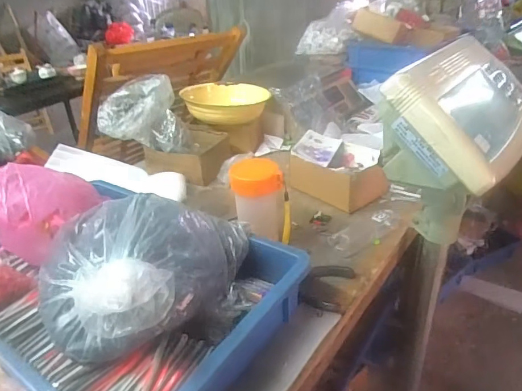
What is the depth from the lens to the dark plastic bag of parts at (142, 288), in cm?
45.7
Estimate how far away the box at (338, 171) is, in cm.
78.8
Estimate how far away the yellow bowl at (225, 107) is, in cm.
97.8
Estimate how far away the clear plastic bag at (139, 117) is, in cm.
83.4
